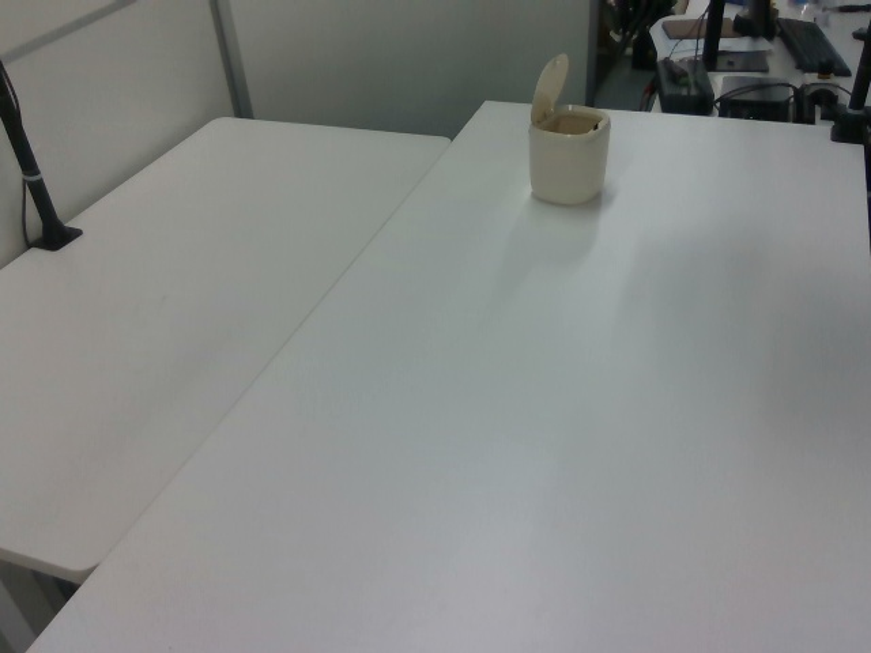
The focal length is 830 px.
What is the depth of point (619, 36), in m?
1.195
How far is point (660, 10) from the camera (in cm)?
119.4
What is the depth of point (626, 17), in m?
1.177
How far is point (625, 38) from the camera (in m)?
1.204
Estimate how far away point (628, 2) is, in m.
1.142
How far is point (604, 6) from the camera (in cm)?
114.3
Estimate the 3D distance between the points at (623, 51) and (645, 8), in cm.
7.1
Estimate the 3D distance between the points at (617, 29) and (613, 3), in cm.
4.5
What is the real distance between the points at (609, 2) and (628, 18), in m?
0.051
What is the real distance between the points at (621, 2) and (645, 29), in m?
0.082
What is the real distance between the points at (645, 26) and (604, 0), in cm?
9.6
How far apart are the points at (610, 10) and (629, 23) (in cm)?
4.8
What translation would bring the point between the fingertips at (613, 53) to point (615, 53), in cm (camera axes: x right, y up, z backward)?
0.0, -0.6, 1.7
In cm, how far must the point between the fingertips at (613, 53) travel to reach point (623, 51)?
1.8
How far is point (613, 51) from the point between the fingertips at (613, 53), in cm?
1.9
